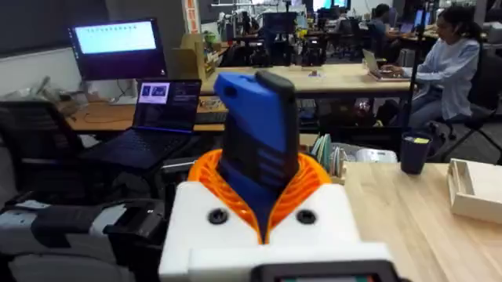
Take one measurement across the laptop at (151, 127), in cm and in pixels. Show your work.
Actual size: about 39.5 cm
Endpoints: (121, 165), (190, 79)
Size in the image = sqrt((190 - 121)^2 + (165 - 79)^2) = 110 px
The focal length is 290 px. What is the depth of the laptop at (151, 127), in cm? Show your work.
Distance = focal length * actual size / size in the image = 290 * 39.5 / 110 = 104.1 cm
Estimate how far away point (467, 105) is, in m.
2.412
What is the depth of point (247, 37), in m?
4.724
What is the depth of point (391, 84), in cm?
222.9
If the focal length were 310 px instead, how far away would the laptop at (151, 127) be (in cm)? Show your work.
Distance = focal length * actual size / size in the image = 310 * 39.5 / 110 = 111.3 cm
